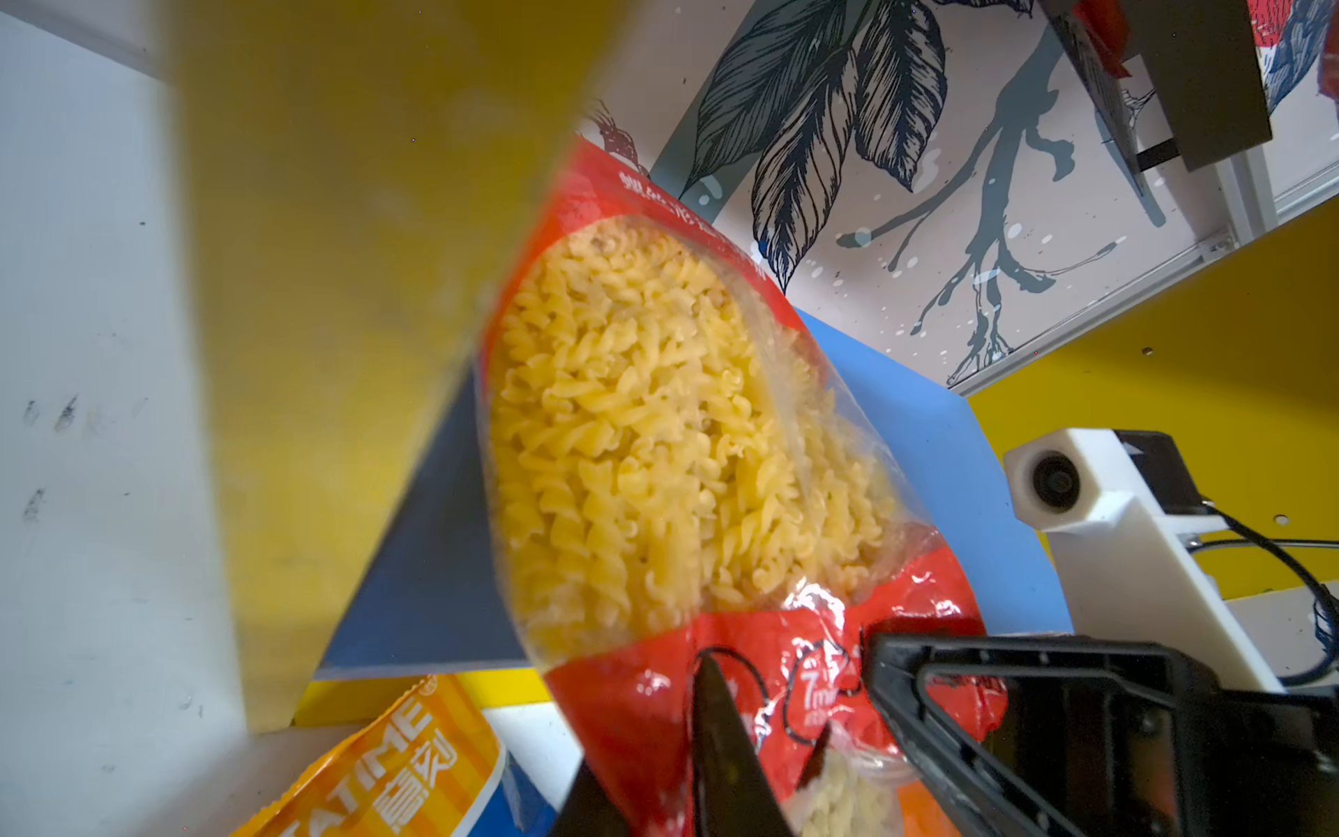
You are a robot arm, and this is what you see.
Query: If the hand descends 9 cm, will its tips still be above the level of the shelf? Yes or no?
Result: yes
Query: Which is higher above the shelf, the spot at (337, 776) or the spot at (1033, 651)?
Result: The spot at (1033, 651) is higher.
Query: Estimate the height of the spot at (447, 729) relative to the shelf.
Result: Its height is 4.7 cm.
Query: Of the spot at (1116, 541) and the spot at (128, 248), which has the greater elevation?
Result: It's the spot at (1116, 541).
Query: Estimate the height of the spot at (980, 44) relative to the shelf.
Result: It's 30.5 cm up.
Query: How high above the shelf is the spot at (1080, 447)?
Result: Its height is 23.9 cm.
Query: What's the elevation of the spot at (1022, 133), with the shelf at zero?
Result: Its height is 29.4 cm.
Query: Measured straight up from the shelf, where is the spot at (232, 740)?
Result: Its height is 0.0 cm.
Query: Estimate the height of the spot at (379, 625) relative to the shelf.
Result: Its height is 14.4 cm.
